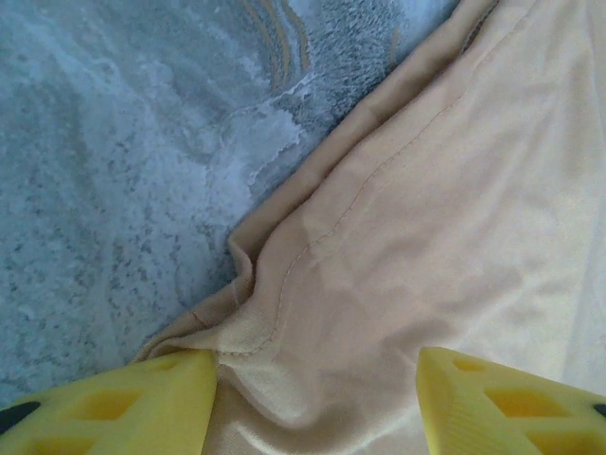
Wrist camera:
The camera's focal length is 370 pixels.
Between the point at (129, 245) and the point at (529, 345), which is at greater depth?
the point at (529, 345)
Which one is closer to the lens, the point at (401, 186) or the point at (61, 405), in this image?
the point at (61, 405)
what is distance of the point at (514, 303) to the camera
around 16.8 centimetres
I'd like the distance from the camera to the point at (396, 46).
around 10.8 centimetres
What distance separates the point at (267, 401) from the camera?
around 10.4 centimetres
